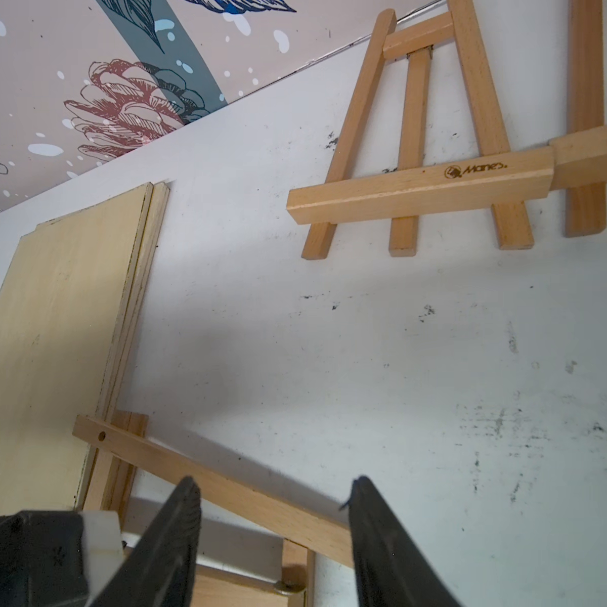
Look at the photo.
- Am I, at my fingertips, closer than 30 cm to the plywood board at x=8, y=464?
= no
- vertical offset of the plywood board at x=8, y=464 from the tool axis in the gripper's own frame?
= 23.6 cm down
